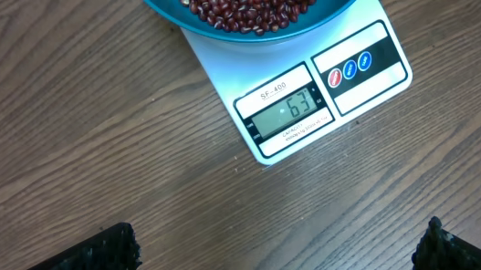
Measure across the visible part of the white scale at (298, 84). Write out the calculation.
True size ≈ 15.1 cm
Edge pixels: (222, 100), (383, 9)
Size in pixels = √((383 - 222)² + (100 - 9)²) = 185 px
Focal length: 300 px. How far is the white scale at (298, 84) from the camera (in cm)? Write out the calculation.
Depth = focal length × true size / size in pixels = 300 × 15.1 / 185 = 24.5 cm
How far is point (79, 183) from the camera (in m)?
0.25
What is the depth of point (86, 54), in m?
0.25
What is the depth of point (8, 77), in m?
0.25
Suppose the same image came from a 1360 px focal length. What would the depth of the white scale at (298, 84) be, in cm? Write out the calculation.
Depth = focal length × true size / size in pixels = 1360 × 15.1 / 185 = 111.0 cm
